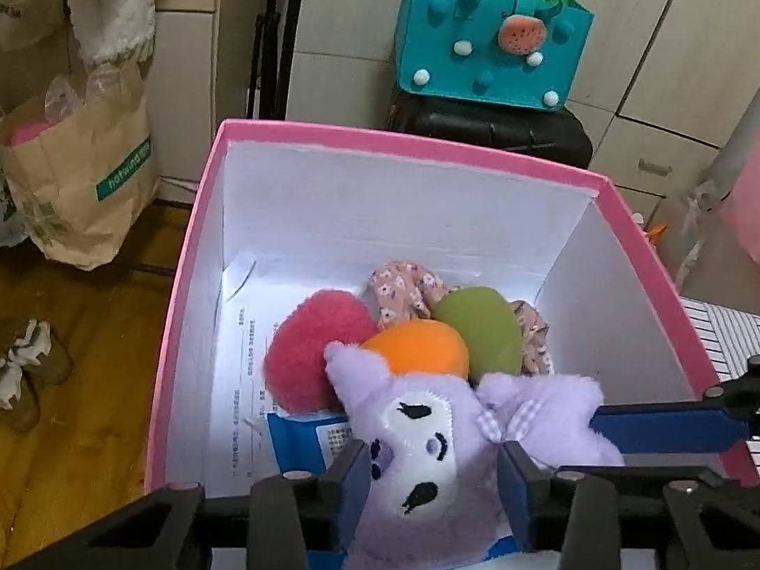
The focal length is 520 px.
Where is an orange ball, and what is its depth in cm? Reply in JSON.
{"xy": [421, 351], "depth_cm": 22.0}
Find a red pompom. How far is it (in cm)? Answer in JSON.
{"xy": [311, 353], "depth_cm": 23.6}
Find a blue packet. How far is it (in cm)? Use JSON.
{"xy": [311, 441], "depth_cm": 20.9}
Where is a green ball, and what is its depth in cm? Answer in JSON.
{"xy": [483, 334], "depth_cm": 24.8}
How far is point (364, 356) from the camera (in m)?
0.205
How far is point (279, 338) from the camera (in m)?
0.241
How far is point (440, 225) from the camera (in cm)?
28.0
